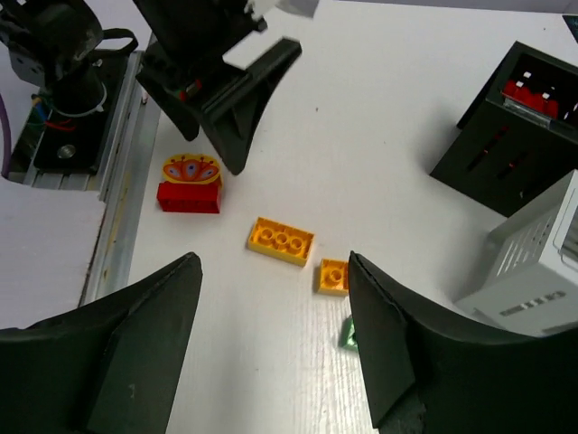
In a horizontally mirrored copy of this shot, the red lego at (177, 198) sits on which side of the orange-yellow lego at (282, 241), left or right?
Answer: Right
If the photo were rotated 180 degrees, would the orange-yellow lego at (282, 241) be to the right or left of the red lego at (177, 198)?
Answer: Left
